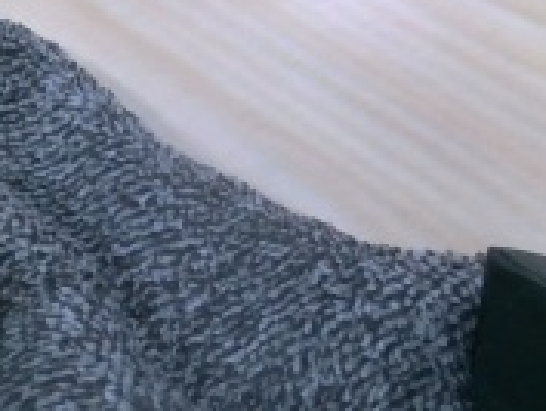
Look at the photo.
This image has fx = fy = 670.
Query: I want to know how far pixel column 91, row 106 is from the camera. Measure in inches. No need to be exact. Answer in a sentence.
Result: The range from the camera to pixel column 91, row 106 is 5 inches.
Query: Say the depth of pixel column 192, row 270. Measure in inches. No need to be exact. Answer in a sentence.
Result: The range from the camera to pixel column 192, row 270 is 4 inches.
Query: Give me the range from the camera to pixel column 63, row 171. Measure in inches. No need to be exact. Answer in a sentence.
Result: Along the camera's viewing axis, pixel column 63, row 171 is 4 inches out.
Query: Roughly how far is pixel column 63, row 171 from pixel column 211, row 88 in the actual scene, in inches? No need to be exact. Answer in a sentence.
Result: Taking depth into account, pixel column 63, row 171 and pixel column 211, row 88 are 2 inches apart.
Query: Does pixel column 303, row 347 or pixel column 211, row 88 sit farther from the camera? Answer in a sentence.
Result: As for pixel column 303, row 347 and pixel column 211, row 88, the farther away is pixel column 211, row 88.
Query: Work out how far pixel column 245, row 131 is from the camera's viewpoint. Measure in inches. No need to be exact. Answer in a sentence.
Result: The distance between the lens and pixel column 245, row 131 is 6 inches.
